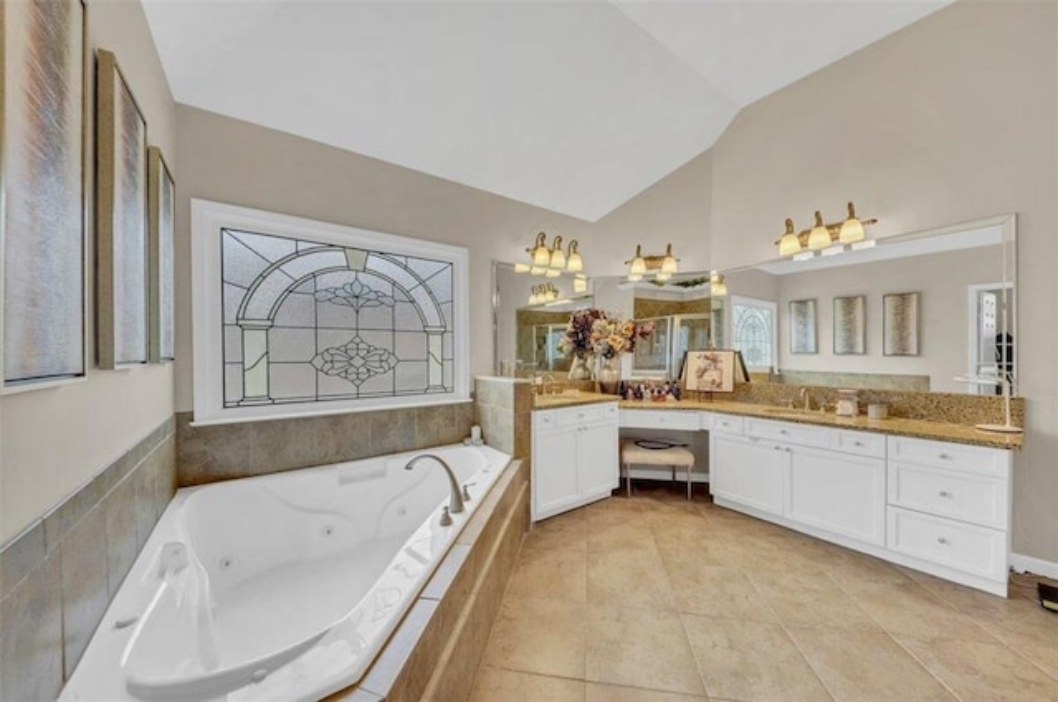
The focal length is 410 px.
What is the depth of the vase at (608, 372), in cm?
387.1
